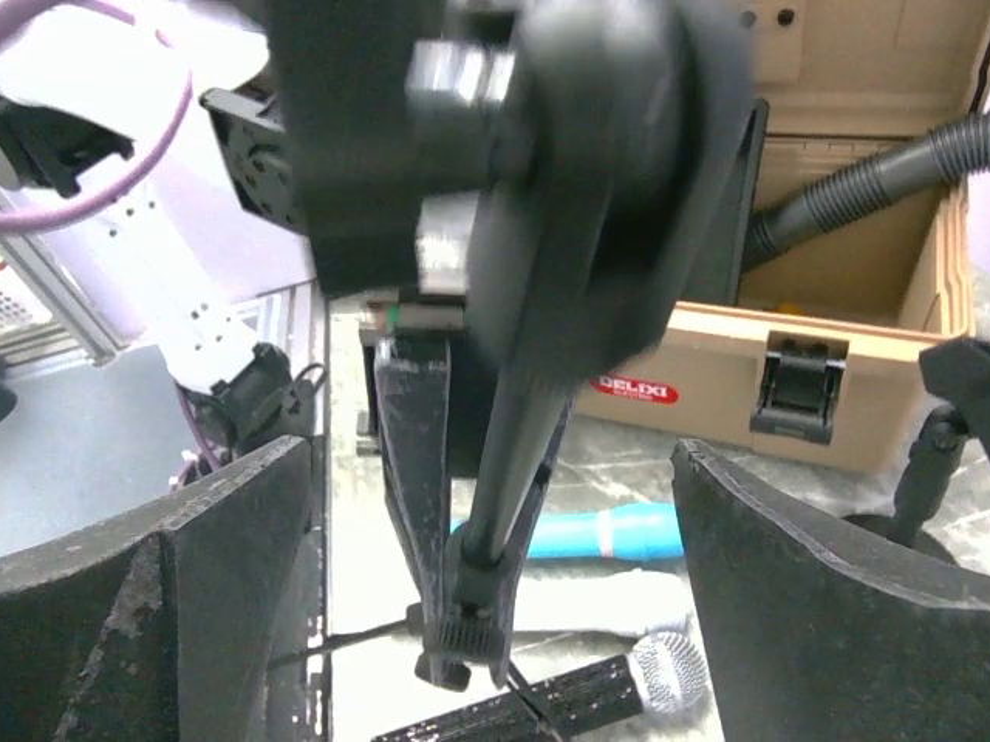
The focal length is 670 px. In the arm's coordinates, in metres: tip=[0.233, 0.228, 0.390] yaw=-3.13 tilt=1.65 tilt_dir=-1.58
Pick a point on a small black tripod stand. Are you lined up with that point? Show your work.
Small black tripod stand: pixel (987, 413)
Spot straight below the gripper: below the image
Error right in the image ≈ 0.215 m
Error up in the image ≈ 0.127 m
Image right, in the arm's axes = (cos(yaw), sin(yaw)) = (cos(-3.13), sin(-3.13)) = (-1.000, -0.012)
Image up, in the arm's axes = (-sin(yaw), cos(yaw)) = (0.012, -1.000)
Move = error right * image right + error up * image up = 0.215 * (-1.000, -0.012) + 0.127 * (0.012, -1.000) = (-0.213, -0.130) m
New position = tip + move = (0.233, 0.228) + (-0.213, -0.130) = (0.020, 0.098) m
Length of the move = sqrt((-0.213)^2 + (-0.130)^2) = 0.250 m
Lined up (within 0.02 m)? 0.250 >= 0.02, so no
